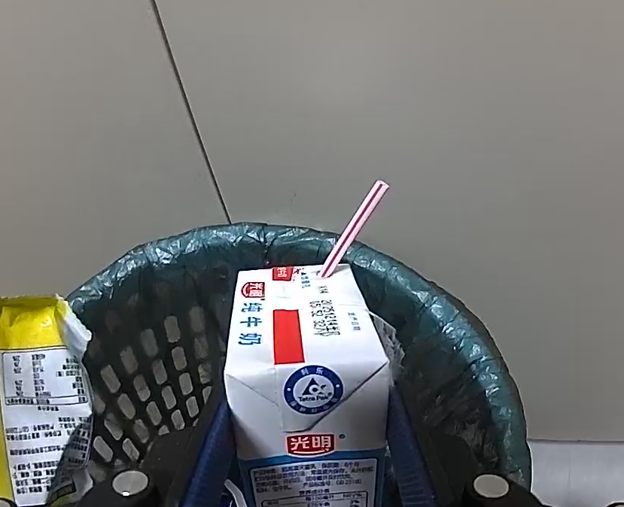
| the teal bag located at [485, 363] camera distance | 20.3 cm |
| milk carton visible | yes |
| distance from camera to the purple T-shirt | purple T-shirt not visible |
